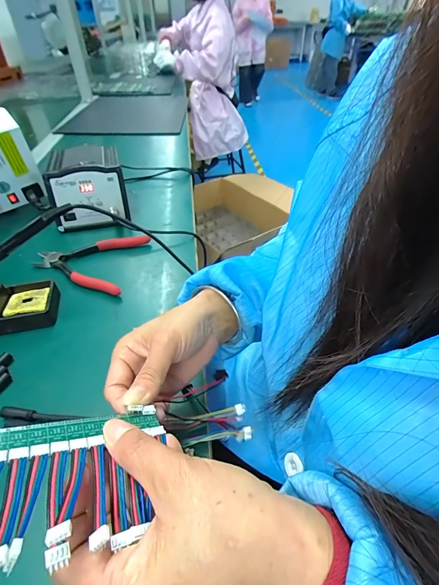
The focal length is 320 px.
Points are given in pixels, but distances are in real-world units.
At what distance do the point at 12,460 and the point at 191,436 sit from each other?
151mm

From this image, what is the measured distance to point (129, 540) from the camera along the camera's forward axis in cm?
15.9

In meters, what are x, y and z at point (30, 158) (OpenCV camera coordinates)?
(-0.351, -0.249, 0.603)

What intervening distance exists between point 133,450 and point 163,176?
2.437 feet

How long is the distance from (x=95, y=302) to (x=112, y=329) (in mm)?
57

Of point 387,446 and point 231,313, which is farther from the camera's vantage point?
point 231,313

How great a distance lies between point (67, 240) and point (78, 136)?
669 millimetres

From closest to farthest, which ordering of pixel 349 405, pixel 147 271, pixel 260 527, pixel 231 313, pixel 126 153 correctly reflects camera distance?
pixel 260 527
pixel 349 405
pixel 231 313
pixel 147 271
pixel 126 153

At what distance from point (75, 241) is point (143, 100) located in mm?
1476

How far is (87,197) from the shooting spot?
1.908 feet

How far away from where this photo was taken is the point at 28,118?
1775 millimetres

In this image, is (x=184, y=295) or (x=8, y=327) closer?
(x=184, y=295)

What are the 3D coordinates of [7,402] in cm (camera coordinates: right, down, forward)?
(-22.1, 11.4, 33.7)

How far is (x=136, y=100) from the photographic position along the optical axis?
1.712 metres

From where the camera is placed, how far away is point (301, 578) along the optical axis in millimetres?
142

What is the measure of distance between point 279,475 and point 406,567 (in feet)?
0.644

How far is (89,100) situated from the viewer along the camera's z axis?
1.543 metres

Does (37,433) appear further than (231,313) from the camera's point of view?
No

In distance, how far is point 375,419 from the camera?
16.8 cm

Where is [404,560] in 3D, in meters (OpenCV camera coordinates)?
(0.079, 0.113, 0.137)

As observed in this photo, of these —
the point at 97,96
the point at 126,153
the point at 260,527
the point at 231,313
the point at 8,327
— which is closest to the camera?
the point at 260,527

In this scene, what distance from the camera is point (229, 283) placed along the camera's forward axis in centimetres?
29.8

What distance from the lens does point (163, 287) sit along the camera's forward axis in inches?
18.62
